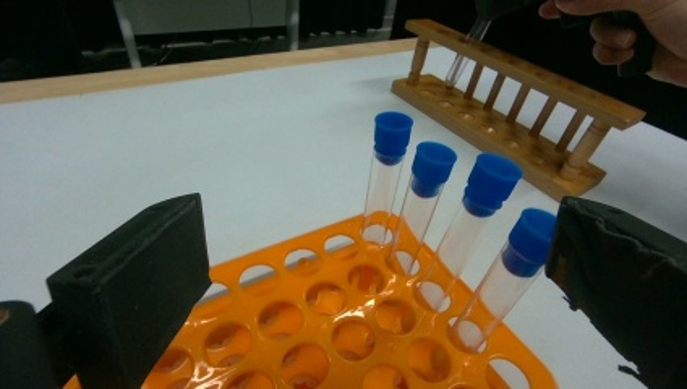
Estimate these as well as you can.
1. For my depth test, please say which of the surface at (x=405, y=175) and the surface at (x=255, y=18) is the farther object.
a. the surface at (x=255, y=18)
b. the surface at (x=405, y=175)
a. the surface at (x=255, y=18)
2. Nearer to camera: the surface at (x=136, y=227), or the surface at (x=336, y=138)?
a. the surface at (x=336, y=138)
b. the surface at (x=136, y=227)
b. the surface at (x=136, y=227)
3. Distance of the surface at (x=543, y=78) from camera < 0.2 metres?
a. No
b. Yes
a. No
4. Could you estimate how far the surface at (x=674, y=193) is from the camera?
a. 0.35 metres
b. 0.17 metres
a. 0.35 metres
